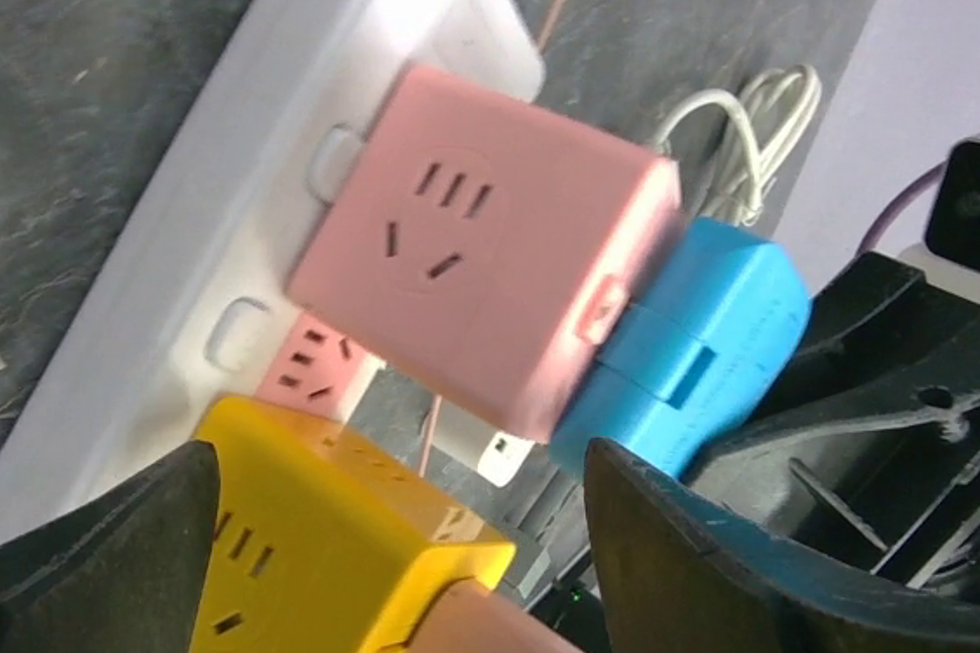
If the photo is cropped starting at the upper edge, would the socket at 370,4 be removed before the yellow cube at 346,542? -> yes
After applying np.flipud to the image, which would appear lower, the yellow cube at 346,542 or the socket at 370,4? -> the socket
